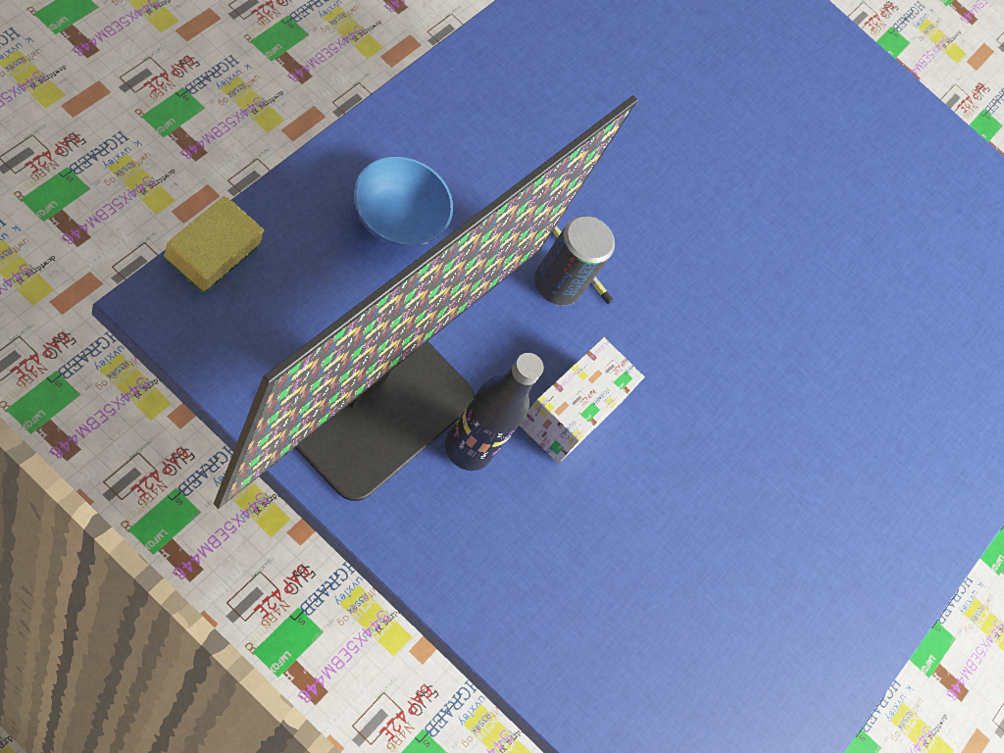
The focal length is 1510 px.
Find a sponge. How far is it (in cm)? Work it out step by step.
Location: (213, 244)
Edges: (179, 273), (246, 215)
Size in pixels = sqrt((246 - 179)^2 + (273 - 215)^2) = 89 px
Actual size ≈ 10.6 cm
Depth = focal length * actual size / size in pixels = 1510 * 10.6 / 89 = 179.8 cm
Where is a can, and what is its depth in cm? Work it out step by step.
Location: (574, 260)
Edges: (553, 245), (595, 276)
Size in pixels = sqrt((595 - 553)^2 + (276 - 245)^2) = 52 px
Actual size ≈ 6.4 cm
Depth = focal length * actual size / size in pixels = 1510 * 6.4 / 52 = 185.8 cm
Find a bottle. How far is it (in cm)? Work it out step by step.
Location: (493, 415)
Edges: (475, 395), (518, 426)
Size in pixels = sqrt((518 - 475)^2 + (426 - 395)^2) = 53 px
Actual size ≈ 5.9 cm
Depth = focal length * actual size / size in pixels = 1510 * 5.9 / 53 = 168.1 cm
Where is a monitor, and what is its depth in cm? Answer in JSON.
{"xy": [393, 332], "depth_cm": 153.8}
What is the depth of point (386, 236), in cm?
188.2
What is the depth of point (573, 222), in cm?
183.3
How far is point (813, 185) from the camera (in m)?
2.139
